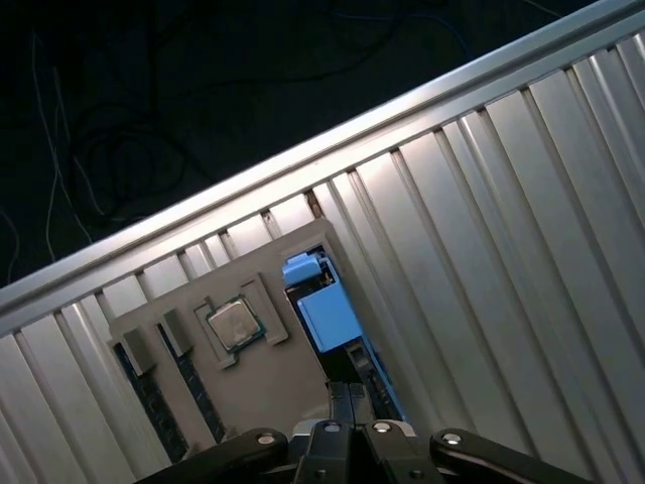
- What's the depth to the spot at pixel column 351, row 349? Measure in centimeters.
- about 18.2 cm
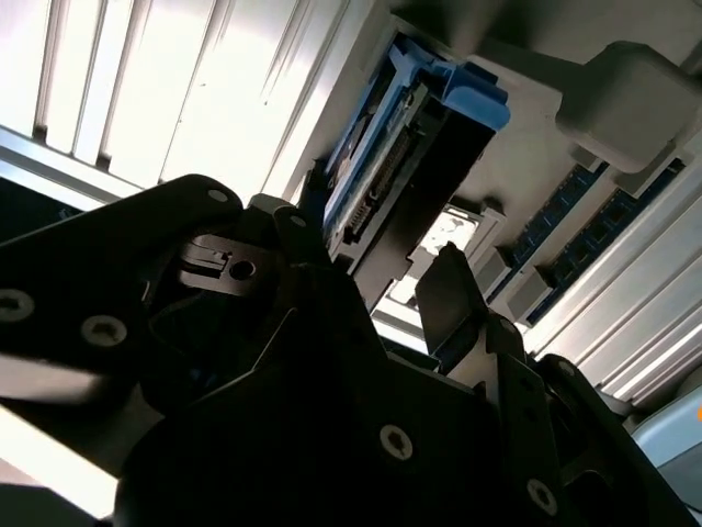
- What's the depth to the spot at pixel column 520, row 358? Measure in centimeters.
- about 11.2 cm
